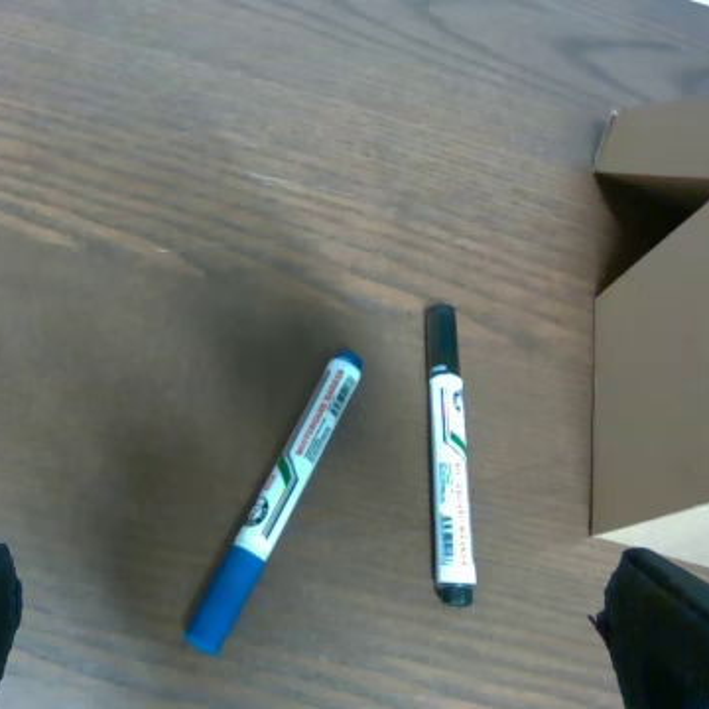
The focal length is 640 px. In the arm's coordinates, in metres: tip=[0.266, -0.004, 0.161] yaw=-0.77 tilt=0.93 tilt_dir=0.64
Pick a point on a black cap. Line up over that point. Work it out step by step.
Black cap: pixel (442, 314)
Spot straight below the gripper: (215, 635)
Gap right in the image: about 0.102 m
Gap up in the image: about 0.149 m
Image right, in the arm's axes = (cos(yaw), sin(yaw)) = (cos(-0.77), sin(-0.77)) = (0.718, -0.696)
Image up, in the arm's axes = (-sin(yaw), cos(yaw)) = (0.696, 0.718)
Move = gap right * image right + gap up * image up = 0.102 * (0.718, -0.696) + 0.149 * (0.696, 0.718) = (0.177, 0.036) m
New position = tip + move = (0.266, -0.004) + (0.177, 0.036) = (0.443, 0.032) m
Length of the move = sqrt(0.177^2 + 0.036^2) = 0.181 m
Lined up to begin with (within 0.02 m)? 0.181 >= 0.02, so no
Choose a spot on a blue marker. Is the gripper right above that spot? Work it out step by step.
Blue marker: pixel (235, 580)
Spot straight below the gripper: (215, 635)
Gap right in the image: about 0.006 m
Gap up in the image: about 0.020 m
Image right, in the arm's axes = (cos(yaw), sin(yaw)) = (cos(-0.77), sin(-0.77)) = (0.718, -0.696)
Image up, in the arm's axes = (-sin(yaw), cos(yaw)) = (0.696, 0.718)
Move = gap right * image right + gap up * image up = 0.006 * (0.718, -0.696) + 0.020 * (0.696, 0.718) = (0.018, 0.010) m
New position = tip + move = (0.266, -0.004) + (0.018, 0.010) = (0.284, 0.006) m
Length of the move = sqrt(0.018^2 + 0.010^2) = 0.021 m
Lined up (within 0.02 m)? 0.021 >= 0.02, so no
